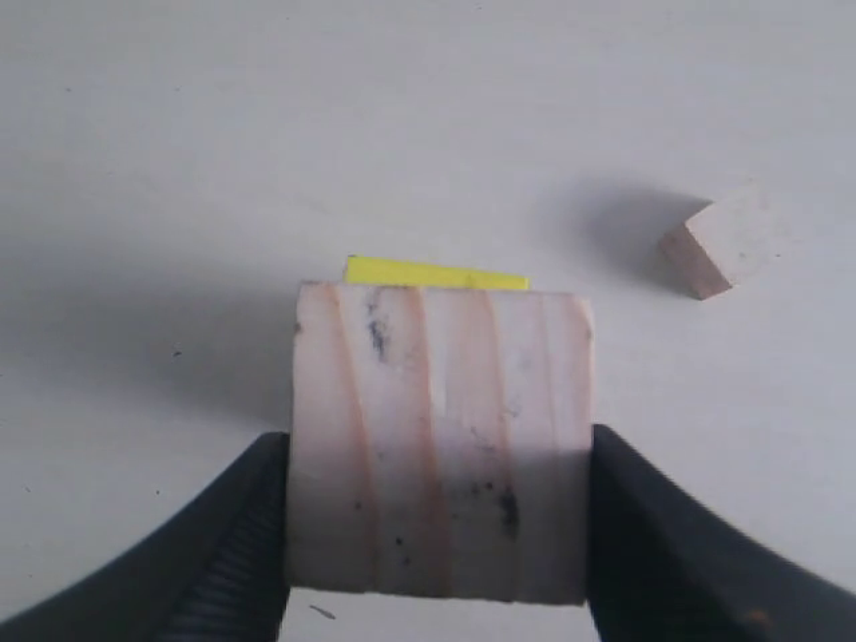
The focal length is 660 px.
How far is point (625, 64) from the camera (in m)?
0.374
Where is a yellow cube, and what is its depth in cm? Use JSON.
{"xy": [434, 276], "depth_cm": 21.2}
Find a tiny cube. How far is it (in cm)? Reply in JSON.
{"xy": [718, 246], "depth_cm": 31.5}
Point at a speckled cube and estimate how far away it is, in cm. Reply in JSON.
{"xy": [442, 448], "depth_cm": 10.3}
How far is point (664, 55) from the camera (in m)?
0.375
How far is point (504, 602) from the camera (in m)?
0.067
